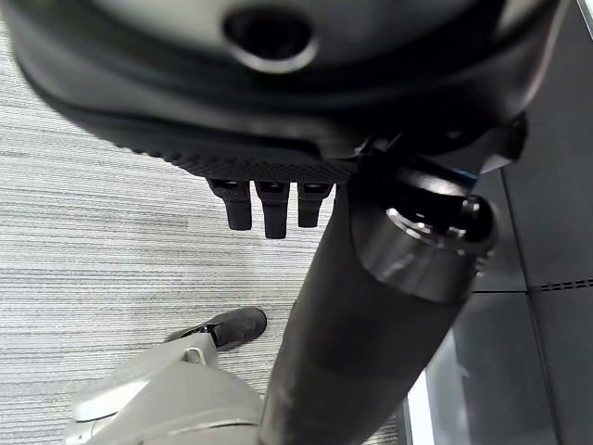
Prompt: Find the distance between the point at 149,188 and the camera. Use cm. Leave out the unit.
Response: 58.4

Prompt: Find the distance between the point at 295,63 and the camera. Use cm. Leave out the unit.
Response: 4.9

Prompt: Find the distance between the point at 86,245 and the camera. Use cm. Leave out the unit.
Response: 53.3

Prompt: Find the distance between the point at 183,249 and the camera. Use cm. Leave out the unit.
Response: 57.7

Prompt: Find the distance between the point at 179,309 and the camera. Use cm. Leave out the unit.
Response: 55.2

